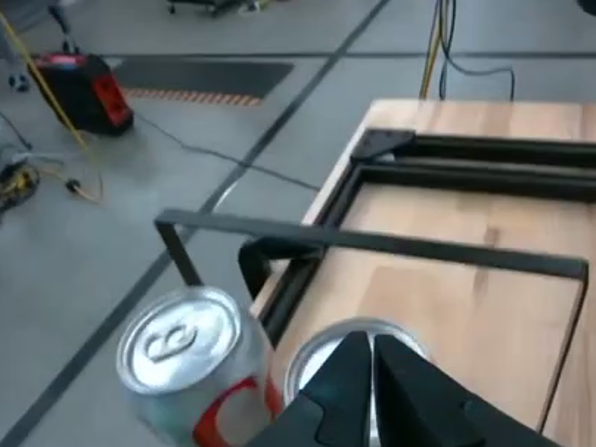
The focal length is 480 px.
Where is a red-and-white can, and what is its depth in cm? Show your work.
Position in the image: (193, 353)
Edge pixels: (134, 404), (267, 340)
Span in pixels = sqrt((267 - 134)^2 + (404 - 340)^2) = 148 px
Physical span ≈ 5.8 cm
Distance from the camera = focal length * physical span / span in pixels = 480 * 5.8 / 148 = 18.8 cm
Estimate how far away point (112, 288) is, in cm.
174.3
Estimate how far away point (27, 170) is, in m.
2.46
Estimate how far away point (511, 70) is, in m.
2.33
